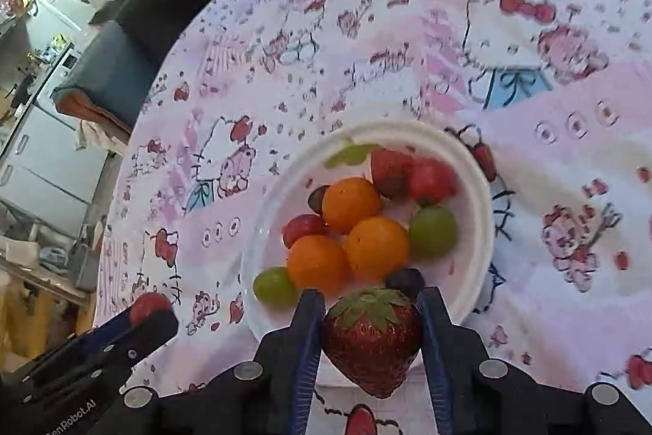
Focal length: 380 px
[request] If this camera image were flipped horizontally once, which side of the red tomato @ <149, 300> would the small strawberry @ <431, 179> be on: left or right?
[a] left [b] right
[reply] [a]
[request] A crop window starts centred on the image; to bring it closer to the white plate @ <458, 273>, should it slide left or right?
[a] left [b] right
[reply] [b]
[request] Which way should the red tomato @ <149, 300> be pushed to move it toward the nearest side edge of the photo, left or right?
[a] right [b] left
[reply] [b]
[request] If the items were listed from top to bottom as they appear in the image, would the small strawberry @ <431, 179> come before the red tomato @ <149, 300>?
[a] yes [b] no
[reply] [a]
